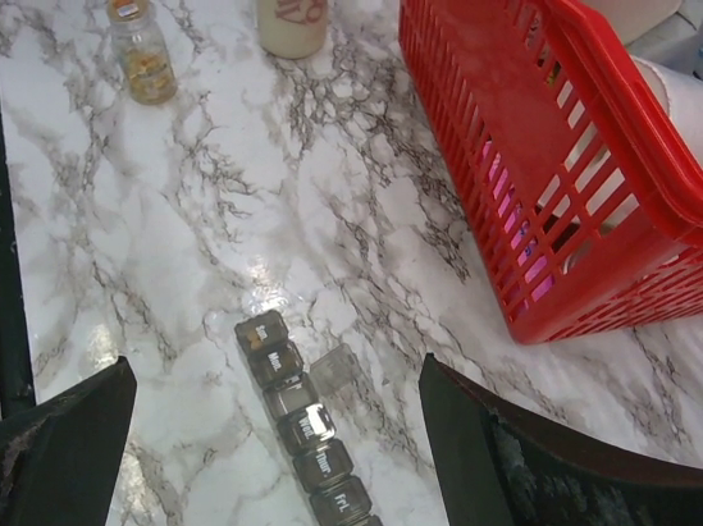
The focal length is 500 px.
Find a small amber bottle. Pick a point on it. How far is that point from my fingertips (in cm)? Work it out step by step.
Where the fingertips would meet: pixel (276, 376), depth ≈ 14.9 cm
Small amber bottle: pixel (142, 53), depth ≈ 49.0 cm
Forward = object depth - fingertip depth = 49.0 - 14.9 = 34.1 cm
Right of the fingertips ≈ -14.5 cm
Down from the fingertips ≈ -27.2 cm
Straight-line distance = sqrt(forward^2 + right^2 + down^2) = sqrt(34.1^2 + (-14.5)^2 + (-27.2)^2) = 46.0 cm
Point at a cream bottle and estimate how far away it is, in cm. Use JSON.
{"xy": [293, 19], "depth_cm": 51.7}
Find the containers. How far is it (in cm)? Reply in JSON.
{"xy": [313, 442], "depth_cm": 36.7}
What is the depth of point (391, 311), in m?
0.435
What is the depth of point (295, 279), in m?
0.449
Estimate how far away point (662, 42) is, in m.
0.347
